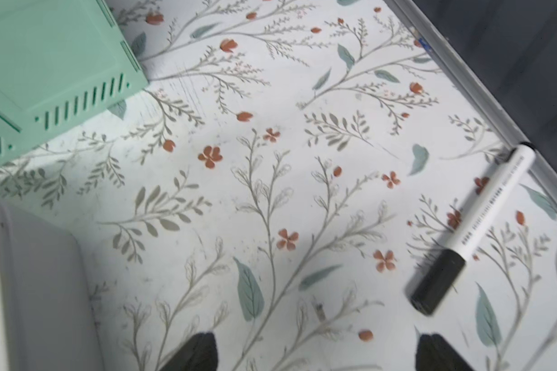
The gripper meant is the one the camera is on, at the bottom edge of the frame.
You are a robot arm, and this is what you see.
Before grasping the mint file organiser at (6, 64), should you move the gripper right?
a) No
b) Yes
a
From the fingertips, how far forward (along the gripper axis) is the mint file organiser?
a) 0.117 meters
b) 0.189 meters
a
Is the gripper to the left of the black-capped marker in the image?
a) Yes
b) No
a
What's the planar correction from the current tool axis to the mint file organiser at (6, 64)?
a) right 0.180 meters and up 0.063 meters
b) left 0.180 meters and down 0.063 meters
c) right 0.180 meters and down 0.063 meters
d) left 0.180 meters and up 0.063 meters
d
